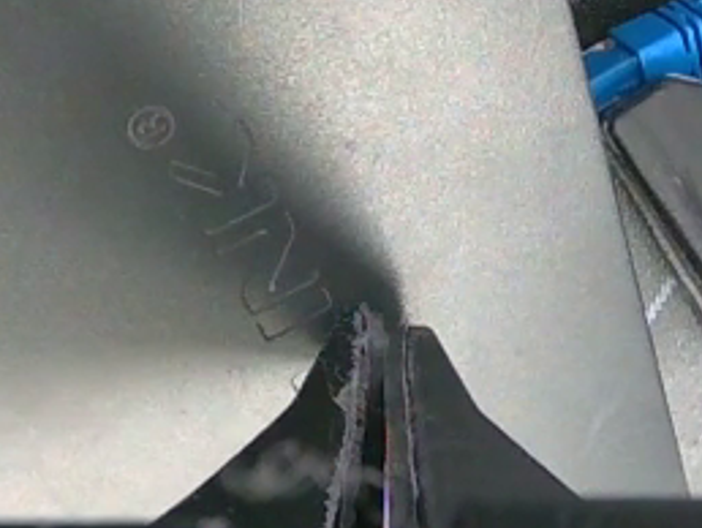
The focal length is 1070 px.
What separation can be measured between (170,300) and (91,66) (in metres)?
0.033

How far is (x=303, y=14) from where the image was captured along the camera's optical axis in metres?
0.125

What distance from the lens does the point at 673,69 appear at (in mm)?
161

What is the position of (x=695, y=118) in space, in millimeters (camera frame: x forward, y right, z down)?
(151, 50, -21)

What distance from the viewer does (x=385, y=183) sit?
5.52 inches

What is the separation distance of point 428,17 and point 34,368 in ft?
0.216

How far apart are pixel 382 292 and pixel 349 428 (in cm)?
4.8

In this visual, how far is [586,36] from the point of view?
169mm

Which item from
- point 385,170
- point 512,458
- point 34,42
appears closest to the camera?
point 512,458

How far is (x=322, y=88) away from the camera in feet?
0.427

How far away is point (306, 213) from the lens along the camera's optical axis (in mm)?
139

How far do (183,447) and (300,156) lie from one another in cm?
4.5

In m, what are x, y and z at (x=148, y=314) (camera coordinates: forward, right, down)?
(0.138, -0.026, 0.006)

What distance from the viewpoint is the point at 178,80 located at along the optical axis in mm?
124

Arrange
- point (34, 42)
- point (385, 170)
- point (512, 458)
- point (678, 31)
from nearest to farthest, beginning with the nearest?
point (512, 458) < point (34, 42) < point (385, 170) < point (678, 31)

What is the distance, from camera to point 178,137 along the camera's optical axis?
0.127 metres

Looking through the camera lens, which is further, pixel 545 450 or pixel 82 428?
pixel 545 450

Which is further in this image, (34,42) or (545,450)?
(545,450)

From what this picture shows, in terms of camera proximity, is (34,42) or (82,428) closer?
(34,42)

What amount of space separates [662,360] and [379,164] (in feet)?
0.343

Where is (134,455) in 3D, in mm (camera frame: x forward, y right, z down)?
(149, -29, 26)

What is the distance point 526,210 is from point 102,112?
61 mm

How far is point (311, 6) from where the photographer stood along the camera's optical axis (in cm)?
12.4
